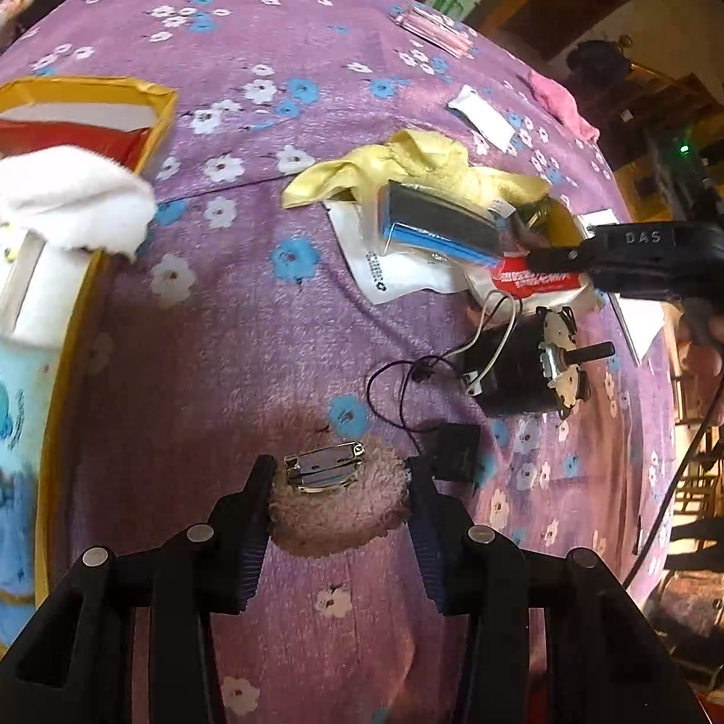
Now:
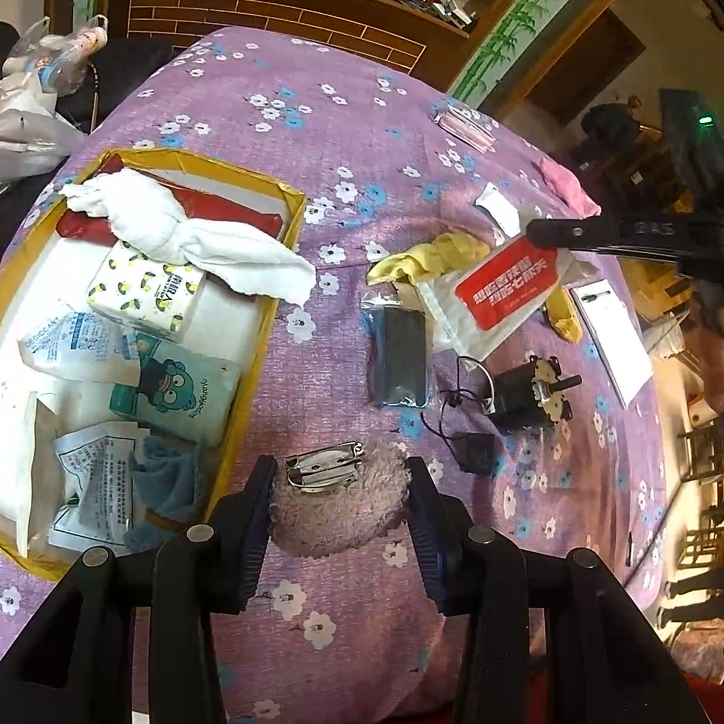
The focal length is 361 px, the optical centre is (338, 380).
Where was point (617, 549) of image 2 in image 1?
[625, 537]
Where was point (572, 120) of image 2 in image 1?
[556, 56]
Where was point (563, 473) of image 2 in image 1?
[570, 458]
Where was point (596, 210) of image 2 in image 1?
[594, 134]
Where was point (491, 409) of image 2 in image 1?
[475, 389]
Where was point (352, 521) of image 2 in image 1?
moved
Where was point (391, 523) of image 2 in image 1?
on the gripper
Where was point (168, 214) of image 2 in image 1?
out of view
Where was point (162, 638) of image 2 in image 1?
on the gripper
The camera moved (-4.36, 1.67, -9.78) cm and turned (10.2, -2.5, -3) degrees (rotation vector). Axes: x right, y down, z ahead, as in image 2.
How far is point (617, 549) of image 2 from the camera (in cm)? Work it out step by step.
Same point in image 1: (625, 537)
Lens distortion: too large to triangulate
Depth by eye ≈ 31.6 cm
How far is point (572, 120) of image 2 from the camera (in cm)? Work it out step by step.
Same point in image 1: (556, 56)
Lens distortion: too large to triangulate
Depth by eye ≈ 296.3 cm
